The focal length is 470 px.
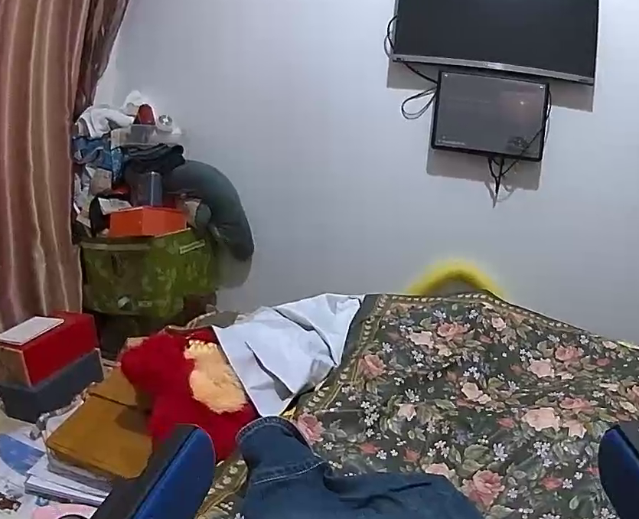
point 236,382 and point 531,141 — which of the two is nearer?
point 236,382

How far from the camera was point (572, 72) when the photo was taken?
141.7 centimetres

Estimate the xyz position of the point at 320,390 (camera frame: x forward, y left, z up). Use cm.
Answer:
(76.7, 0.2, -21.8)

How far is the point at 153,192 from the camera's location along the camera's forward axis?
64.33 inches

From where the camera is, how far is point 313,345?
3.040ft

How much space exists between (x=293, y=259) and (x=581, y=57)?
54.63 inches

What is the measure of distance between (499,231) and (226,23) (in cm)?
146.5

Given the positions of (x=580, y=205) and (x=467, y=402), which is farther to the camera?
(x=580, y=205)

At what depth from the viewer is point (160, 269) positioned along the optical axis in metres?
1.643

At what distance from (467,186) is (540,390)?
3.574 feet

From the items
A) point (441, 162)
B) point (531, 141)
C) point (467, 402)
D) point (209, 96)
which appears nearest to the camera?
point (467, 402)

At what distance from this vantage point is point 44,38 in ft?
4.921

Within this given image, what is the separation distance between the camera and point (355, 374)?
830 mm

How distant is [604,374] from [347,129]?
4.361ft

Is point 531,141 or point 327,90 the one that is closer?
point 531,141

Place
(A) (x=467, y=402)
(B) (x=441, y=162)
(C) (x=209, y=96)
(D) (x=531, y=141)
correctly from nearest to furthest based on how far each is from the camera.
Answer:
(A) (x=467, y=402) < (D) (x=531, y=141) < (B) (x=441, y=162) < (C) (x=209, y=96)

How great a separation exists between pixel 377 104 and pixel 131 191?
3.303ft

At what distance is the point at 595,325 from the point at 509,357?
1006 millimetres

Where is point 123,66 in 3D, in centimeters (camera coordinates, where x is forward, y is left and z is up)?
(206.7, 101.0, 95.9)

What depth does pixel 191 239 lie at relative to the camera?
1803 millimetres

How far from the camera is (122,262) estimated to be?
1.659 metres

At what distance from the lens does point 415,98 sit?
5.527 feet

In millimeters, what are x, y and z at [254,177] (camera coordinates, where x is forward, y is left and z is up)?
(1945, 278, 344)
